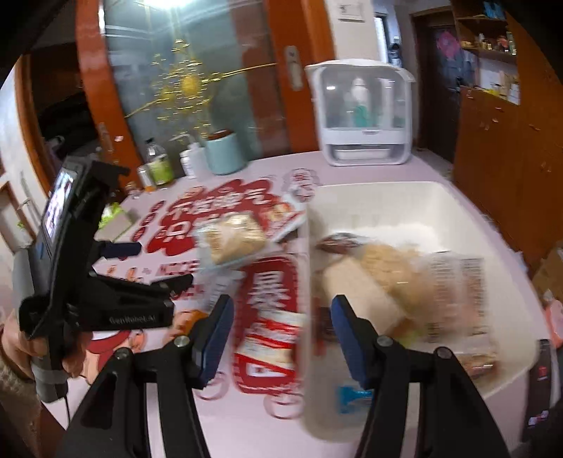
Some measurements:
The distance between the camera and the surface at (430, 247) comes out to twelve inches.
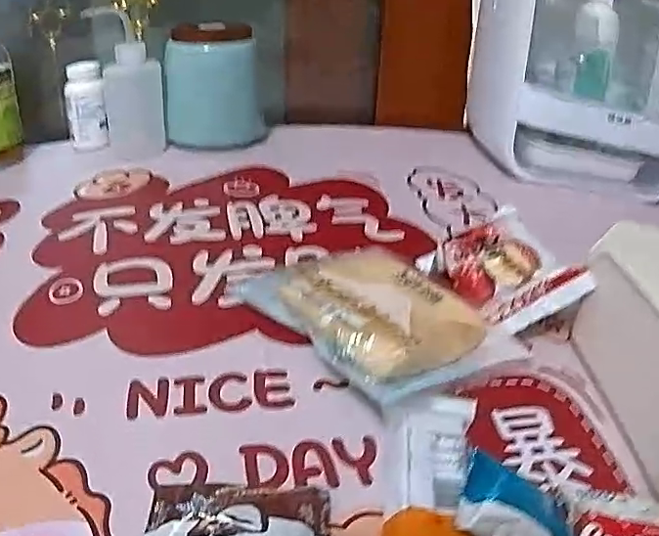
The distance between the camera and the surface at (298, 350) comes out to fourteen inches.
